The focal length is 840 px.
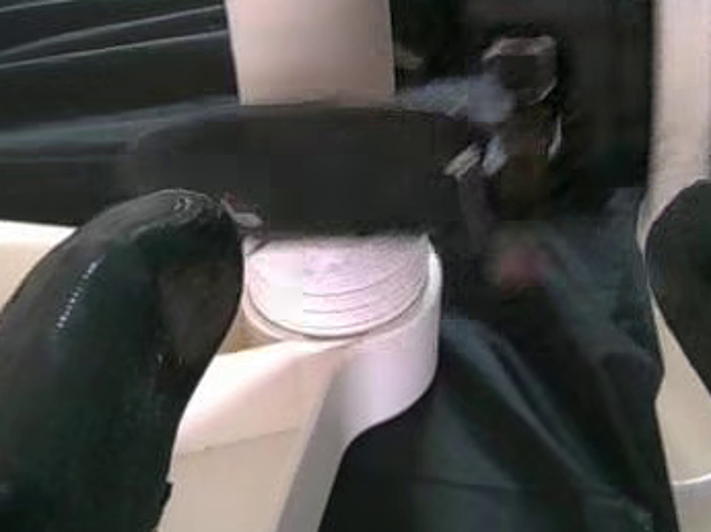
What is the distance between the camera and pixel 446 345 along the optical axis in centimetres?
30.7

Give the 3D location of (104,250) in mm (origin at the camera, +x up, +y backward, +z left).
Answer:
(2, -77, 23)

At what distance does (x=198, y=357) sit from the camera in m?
0.09

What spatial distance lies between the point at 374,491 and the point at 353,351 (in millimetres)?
47

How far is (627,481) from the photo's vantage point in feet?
0.88

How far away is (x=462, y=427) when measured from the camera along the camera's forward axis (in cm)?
28.3

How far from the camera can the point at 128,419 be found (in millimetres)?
70

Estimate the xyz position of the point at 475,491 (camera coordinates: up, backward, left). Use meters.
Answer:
(-0.070, -0.265, -0.037)

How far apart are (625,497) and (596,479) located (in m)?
0.01

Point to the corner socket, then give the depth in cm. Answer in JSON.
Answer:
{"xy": [339, 312], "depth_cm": 24.2}

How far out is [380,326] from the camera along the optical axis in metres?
0.25

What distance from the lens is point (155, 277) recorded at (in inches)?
3.14

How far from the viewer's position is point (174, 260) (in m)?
0.08
